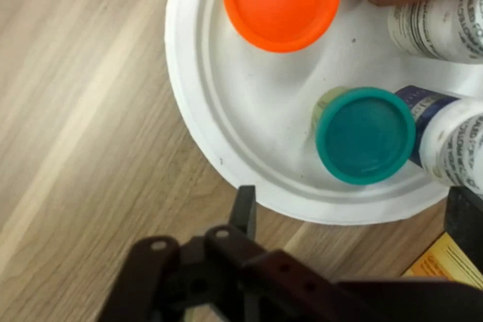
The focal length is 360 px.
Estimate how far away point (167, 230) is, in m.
0.245
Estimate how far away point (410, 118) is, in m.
0.179
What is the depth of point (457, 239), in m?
0.150
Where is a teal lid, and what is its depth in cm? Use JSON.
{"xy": [366, 124], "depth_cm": 18.2}
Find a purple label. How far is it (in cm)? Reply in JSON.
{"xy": [425, 101], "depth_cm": 18.9}
